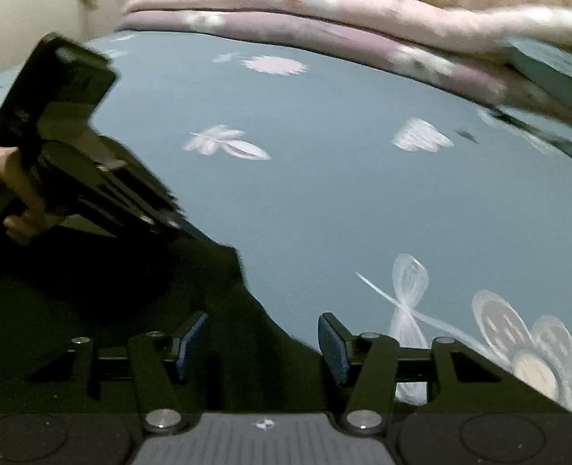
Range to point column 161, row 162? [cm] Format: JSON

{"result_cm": 36.9}

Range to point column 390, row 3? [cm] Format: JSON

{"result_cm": 70.4}

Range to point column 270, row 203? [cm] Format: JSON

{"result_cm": 32.1}

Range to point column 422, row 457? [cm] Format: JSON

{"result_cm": 4.4}

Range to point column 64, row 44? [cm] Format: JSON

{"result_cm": 15.4}

